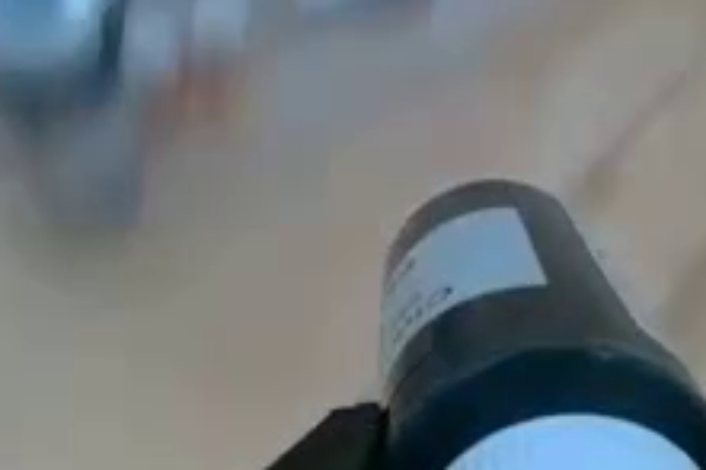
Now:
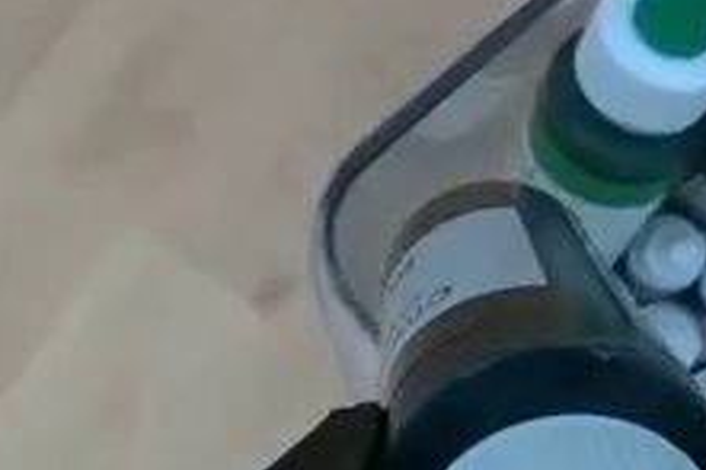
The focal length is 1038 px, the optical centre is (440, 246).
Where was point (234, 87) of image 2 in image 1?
out of view
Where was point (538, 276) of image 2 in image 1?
on the gripper
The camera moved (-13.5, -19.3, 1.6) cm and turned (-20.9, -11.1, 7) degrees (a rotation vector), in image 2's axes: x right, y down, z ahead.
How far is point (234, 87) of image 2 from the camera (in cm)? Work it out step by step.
Match in image 1: out of view, so can't triangulate
Estimated depth ≈ 28.8 cm
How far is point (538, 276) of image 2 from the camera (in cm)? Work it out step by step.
Match in image 1: it moves with the camera, so can't triangulate
Estimated depth ≈ 10.9 cm
